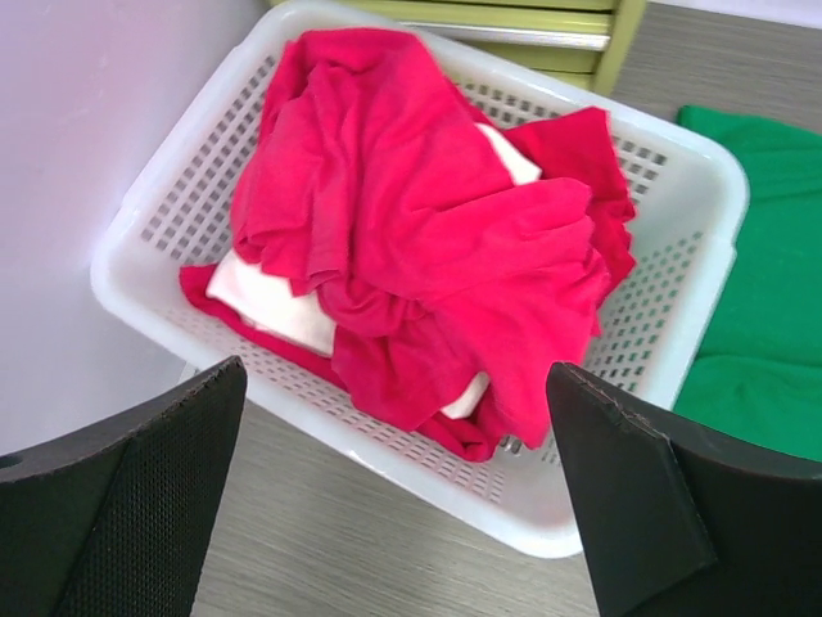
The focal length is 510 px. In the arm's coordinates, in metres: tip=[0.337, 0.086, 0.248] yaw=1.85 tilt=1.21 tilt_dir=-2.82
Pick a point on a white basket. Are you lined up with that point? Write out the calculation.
White basket: at (689, 189)
Where the gripper would land, going straight down: (429, 433)
Offset right in the image ≈ 0.167 m
Offset up in the image ≈ 0.144 m
Image right, in the arm's axes = (cos(yaw), sin(yaw)) = (cos(1.85), sin(1.85)) = (-0.276, 0.961)
Image up, in the arm's axes = (-sin(yaw), cos(yaw)) = (-0.961, -0.276)
Move = offset right × image right + offset up × image up = 0.167 × (-0.276, 0.961) + 0.144 × (-0.961, -0.276) = (-0.184, 0.121) m
Target = tip + move = (0.337, 0.086) + (-0.184, 0.121) = (0.153, 0.207) m
Distance to move = √((-0.184)² + 0.121²) = 0.220 m
Lined up (within 0.02 m)? 0.220 ≥ 0.02, so no
